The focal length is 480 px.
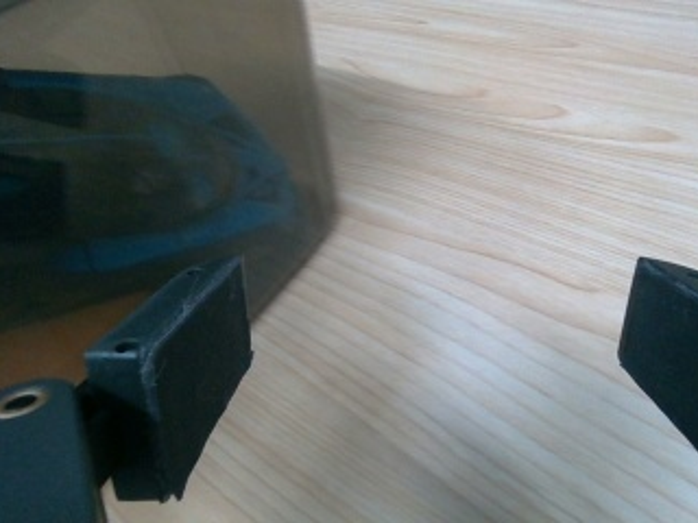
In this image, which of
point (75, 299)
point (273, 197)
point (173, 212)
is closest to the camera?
point (75, 299)

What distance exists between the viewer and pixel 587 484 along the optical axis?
0.12 m

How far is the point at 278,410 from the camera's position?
0.16 meters

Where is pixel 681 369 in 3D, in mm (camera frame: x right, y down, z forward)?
(56, 18, 75)

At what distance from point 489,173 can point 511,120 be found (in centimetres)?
4.0

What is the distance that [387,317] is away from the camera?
170 mm

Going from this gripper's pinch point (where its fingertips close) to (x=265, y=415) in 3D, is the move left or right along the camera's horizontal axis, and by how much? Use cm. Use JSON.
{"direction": "left", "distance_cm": 4.5}

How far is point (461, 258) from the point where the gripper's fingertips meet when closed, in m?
0.07

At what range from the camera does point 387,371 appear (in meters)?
0.16

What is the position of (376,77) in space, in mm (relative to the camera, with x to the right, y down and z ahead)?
(16, -107, 273)

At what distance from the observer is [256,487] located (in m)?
0.14

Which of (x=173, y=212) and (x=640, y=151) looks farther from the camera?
(x=640, y=151)

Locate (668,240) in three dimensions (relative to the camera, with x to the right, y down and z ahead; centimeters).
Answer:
(11.7, -0.8, 16.4)

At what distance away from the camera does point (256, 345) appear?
0.17 metres

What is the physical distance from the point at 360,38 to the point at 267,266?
20.0cm

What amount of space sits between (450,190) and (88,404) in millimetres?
166

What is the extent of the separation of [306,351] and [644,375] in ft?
0.36

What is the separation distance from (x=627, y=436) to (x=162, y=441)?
0.403ft

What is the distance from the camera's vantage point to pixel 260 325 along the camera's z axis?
7.05 inches

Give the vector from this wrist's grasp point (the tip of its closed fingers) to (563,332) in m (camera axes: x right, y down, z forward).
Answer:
(0.053, 0.017, 0.040)

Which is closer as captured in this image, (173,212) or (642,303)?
(642,303)

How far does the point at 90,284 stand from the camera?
0.12 m

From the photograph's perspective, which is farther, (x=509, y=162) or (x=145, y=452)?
(x=509, y=162)

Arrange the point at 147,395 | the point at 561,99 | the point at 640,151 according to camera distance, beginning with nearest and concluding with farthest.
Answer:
the point at 147,395, the point at 640,151, the point at 561,99

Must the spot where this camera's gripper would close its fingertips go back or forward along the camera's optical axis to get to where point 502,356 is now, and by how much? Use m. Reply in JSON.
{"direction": "forward", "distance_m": 0.039}

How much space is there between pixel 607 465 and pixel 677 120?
16.3 cm

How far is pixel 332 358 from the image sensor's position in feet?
0.54
